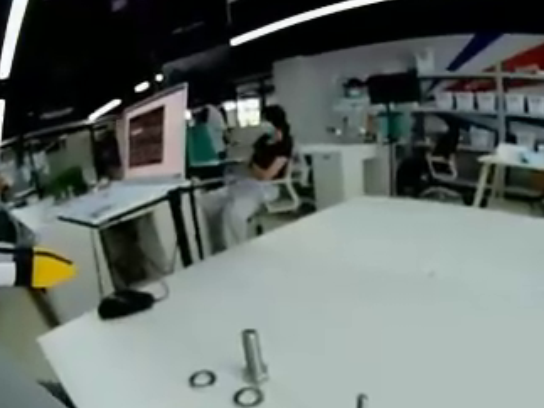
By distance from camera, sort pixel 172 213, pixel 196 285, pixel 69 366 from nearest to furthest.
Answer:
pixel 69 366, pixel 196 285, pixel 172 213

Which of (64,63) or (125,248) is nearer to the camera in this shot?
(125,248)

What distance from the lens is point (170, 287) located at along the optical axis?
69.9 centimetres

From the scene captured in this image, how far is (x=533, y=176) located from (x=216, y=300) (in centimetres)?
423.1

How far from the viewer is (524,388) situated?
291mm

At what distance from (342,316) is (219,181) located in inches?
109.38

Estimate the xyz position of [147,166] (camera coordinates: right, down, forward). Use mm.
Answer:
(-345, -115, 957)

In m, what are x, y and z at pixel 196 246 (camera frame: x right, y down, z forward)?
(-0.491, 0.272, 2.271)

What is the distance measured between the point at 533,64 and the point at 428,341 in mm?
5264

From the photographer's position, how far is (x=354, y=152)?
3.683 m

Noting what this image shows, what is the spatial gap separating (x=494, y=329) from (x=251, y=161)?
2495 mm

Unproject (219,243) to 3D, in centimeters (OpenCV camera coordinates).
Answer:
(-39.0, 29.3, 264.8)

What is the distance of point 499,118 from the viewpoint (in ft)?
13.541

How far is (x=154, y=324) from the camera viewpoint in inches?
21.63

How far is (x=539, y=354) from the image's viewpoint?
1.113ft

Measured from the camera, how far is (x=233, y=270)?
0.750 metres

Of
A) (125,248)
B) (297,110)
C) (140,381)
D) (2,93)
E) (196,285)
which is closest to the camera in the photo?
(140,381)

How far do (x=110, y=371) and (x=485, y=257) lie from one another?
2.460ft

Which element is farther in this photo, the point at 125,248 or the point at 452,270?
the point at 125,248

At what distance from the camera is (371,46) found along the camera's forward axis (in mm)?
5516

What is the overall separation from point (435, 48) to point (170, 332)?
18.681ft

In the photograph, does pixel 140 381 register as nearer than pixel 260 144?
Yes

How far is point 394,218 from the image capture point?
1010 mm
